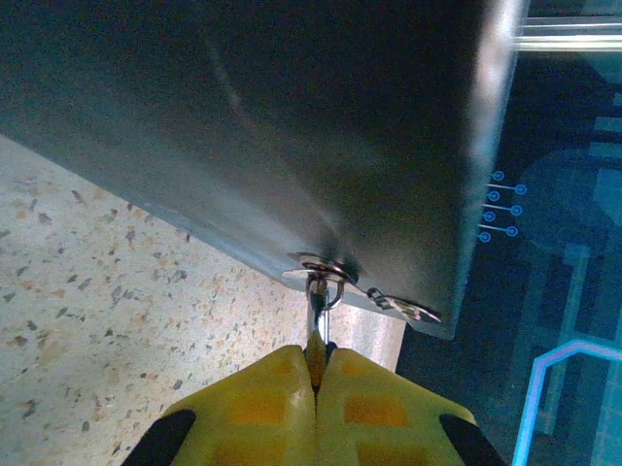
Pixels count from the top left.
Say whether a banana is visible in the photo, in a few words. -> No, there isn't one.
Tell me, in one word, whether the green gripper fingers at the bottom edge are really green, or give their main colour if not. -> Yellow
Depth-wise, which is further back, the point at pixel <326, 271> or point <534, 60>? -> It would be point <534, 60>.
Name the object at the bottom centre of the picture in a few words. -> Yellow and black gripper fingers
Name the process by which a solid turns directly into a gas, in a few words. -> Sublimation
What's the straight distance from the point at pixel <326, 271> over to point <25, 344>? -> 6.4 cm
